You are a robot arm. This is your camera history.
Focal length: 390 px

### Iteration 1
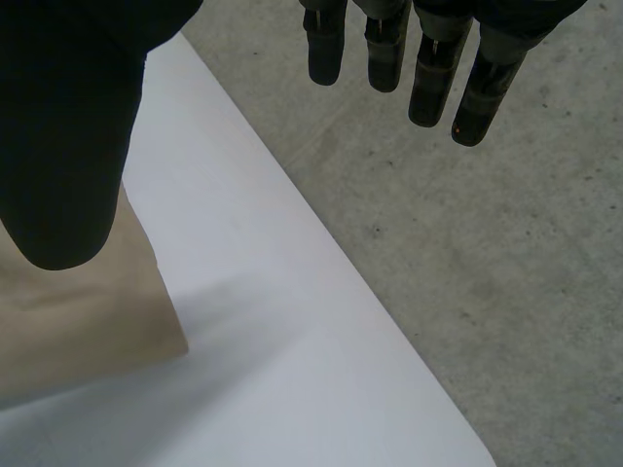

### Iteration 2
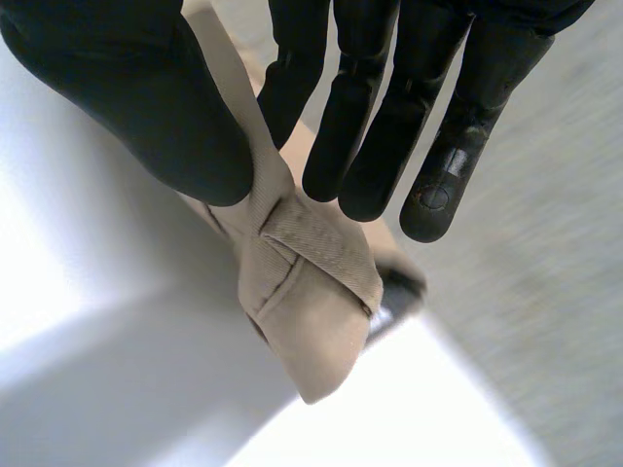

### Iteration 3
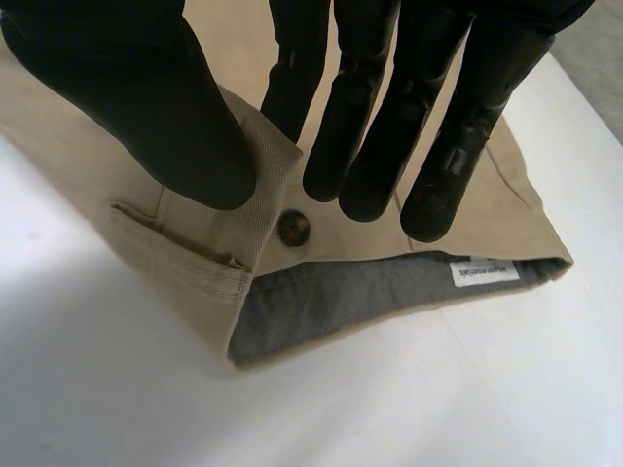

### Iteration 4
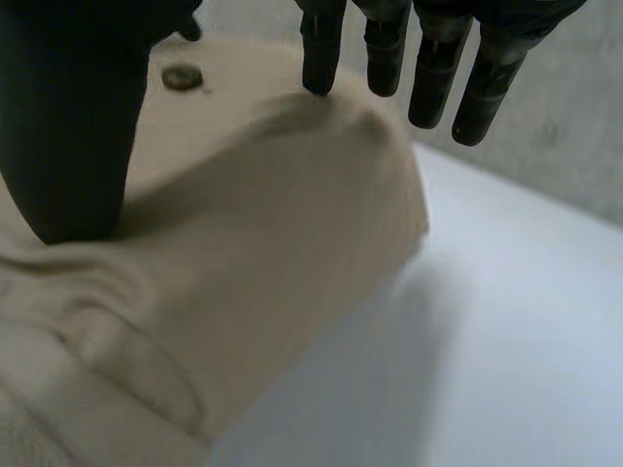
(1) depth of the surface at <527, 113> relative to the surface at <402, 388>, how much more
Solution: About 7 in.
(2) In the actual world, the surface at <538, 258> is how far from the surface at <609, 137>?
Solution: Just about 7 in.
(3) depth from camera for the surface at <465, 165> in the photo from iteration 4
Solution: Looks like 21 in.
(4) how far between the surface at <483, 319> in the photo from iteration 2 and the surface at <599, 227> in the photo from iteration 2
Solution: My estimate is 8 in.
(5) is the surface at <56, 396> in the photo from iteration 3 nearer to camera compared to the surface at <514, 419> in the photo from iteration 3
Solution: Yes
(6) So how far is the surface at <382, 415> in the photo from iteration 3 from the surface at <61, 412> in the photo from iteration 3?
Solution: About 6 in, straight-line.
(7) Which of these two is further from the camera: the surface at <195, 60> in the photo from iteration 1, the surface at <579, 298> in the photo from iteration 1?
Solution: The surface at <195, 60> in the photo from iteration 1 is more distant.
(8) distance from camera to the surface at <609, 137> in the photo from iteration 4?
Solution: 17 in or so.
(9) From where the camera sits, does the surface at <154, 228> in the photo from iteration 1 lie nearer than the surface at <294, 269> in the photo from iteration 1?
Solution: Yes
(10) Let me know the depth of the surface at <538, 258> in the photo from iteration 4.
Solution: Roughly 16 in.
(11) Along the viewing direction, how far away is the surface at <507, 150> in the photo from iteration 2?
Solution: Roughly 22 in from the viewpoint.
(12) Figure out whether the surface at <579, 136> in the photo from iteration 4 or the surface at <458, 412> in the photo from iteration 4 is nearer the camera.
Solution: The surface at <458, 412> in the photo from iteration 4 is in front.
